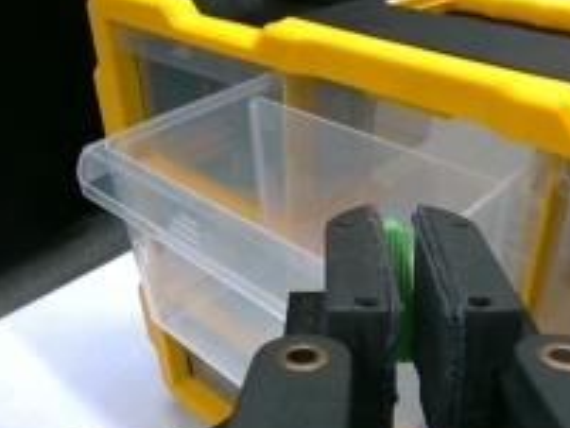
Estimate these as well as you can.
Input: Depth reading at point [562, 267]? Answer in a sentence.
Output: The depth is 21.0 centimetres.
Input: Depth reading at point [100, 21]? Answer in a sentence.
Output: The depth is 33.3 centimetres.
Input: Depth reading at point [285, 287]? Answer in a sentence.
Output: The depth is 14.7 centimetres.
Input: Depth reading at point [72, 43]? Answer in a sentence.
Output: The depth is 141.5 centimetres.
